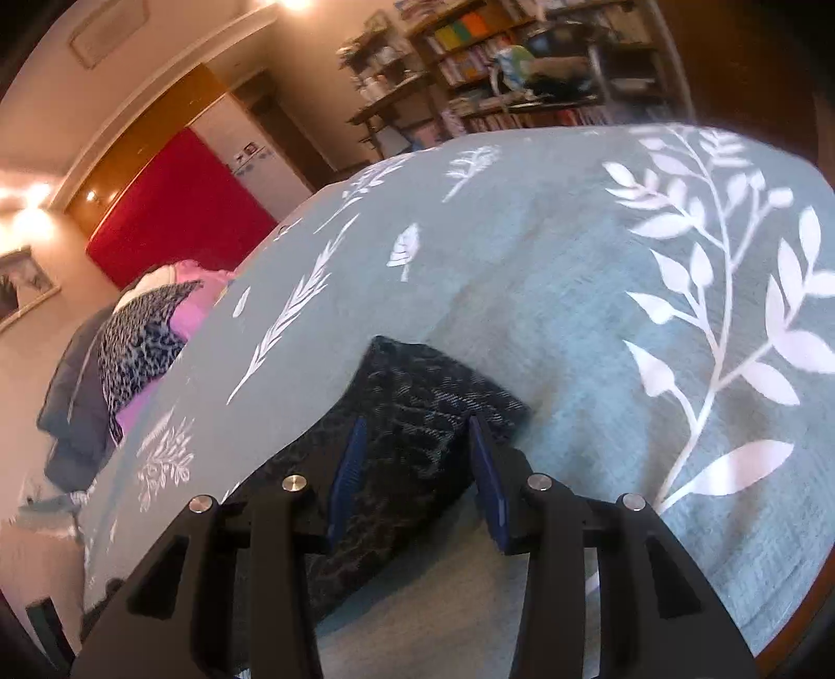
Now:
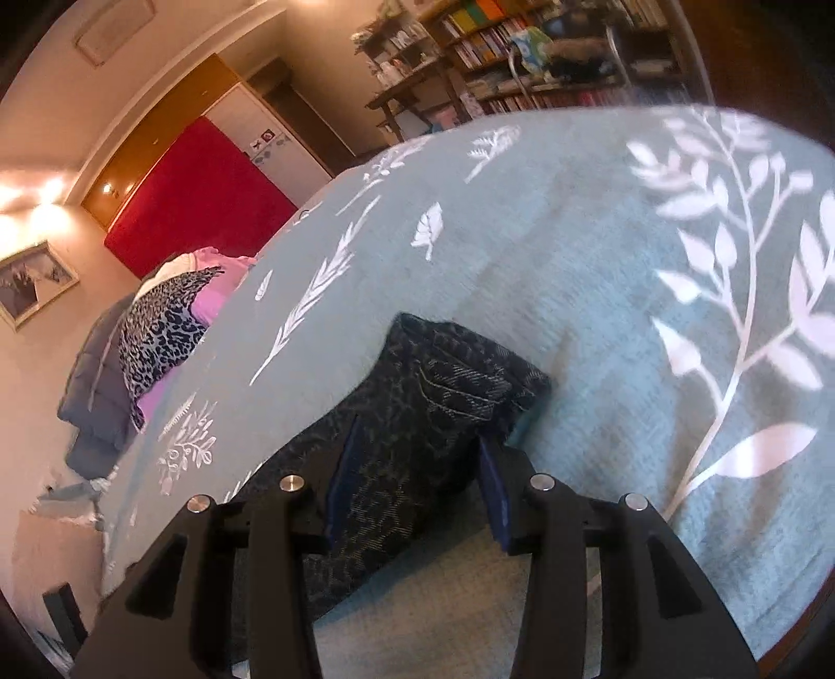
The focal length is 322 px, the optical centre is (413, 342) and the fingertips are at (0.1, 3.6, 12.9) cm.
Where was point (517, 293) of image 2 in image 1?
[492, 318]
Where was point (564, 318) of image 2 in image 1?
[539, 343]
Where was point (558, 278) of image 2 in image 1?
[532, 301]
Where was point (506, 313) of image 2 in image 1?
[481, 338]
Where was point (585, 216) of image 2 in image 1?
[561, 238]
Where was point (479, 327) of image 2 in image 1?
[454, 352]
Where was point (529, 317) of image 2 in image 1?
[504, 342]
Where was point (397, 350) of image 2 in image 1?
[369, 373]
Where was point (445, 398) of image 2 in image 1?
[428, 420]
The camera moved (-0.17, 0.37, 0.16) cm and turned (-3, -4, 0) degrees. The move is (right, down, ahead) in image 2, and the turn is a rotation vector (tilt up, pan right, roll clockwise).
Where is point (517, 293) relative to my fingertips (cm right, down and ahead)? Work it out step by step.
In image 1: (492, 318)
Lens distortion: small
Corrected for the turn = (492, 318) rotated by (3, 4, 0) degrees = (517, 300)
Shift in y = 300 − 293 = 7 px, too small to triangulate
Depth by eye ≈ 17.2 cm
Right of the camera ≈ 5.8 cm
Down from the camera ≈ -2.7 cm
Offset = (right, down, depth) − fingertips = (5.8, -2.7, 17.2) − (0.1, 3.6, 12.9) = (5.7, -6.3, 4.3) cm
Between the fingers? no
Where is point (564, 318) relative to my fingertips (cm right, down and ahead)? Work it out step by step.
In image 1: (539, 343)
Lens distortion: small
Corrected for the turn = (539, 343) rotated by (3, 4, 0) degrees = (566, 326)
Shift in y = 326 − 318 = 8 px, too small to triangulate
Depth by eye ≈ 14.3 cm
Right of the camera ≈ 7.3 cm
Down from the camera ≈ -1.2 cm
Offset = (right, down, depth) − fingertips = (7.3, -1.2, 14.3) − (0.1, 3.6, 12.9) = (7.2, -4.8, 1.4) cm
Between the fingers? no
